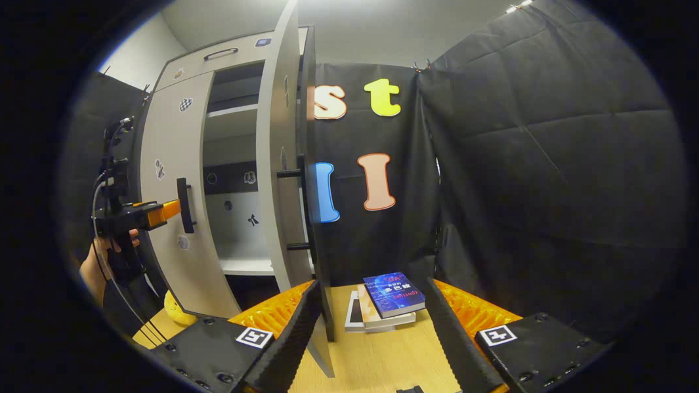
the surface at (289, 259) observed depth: 23.3 cm.
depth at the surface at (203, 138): 59.5 cm.
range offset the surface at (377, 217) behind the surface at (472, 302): 95.5 cm.
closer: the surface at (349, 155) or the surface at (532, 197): The surface at (532, 197).
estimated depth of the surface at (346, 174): 102.4 cm.
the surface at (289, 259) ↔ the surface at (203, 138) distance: 65.9 cm.
